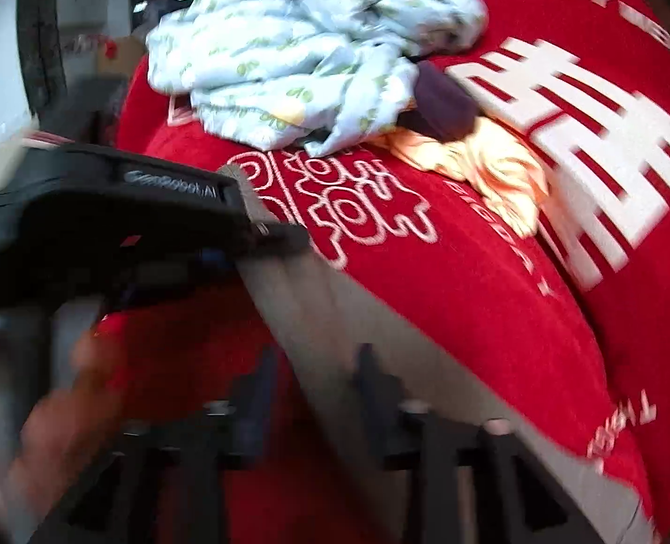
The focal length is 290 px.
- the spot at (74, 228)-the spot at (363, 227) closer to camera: spot at (74, 228)
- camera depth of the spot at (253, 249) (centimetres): 15
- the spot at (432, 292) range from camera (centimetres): 21
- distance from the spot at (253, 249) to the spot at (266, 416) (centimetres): 9
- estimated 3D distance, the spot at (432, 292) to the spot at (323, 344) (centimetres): 10
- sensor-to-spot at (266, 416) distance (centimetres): 8
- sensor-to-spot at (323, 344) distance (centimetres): 14
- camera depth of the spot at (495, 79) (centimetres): 30
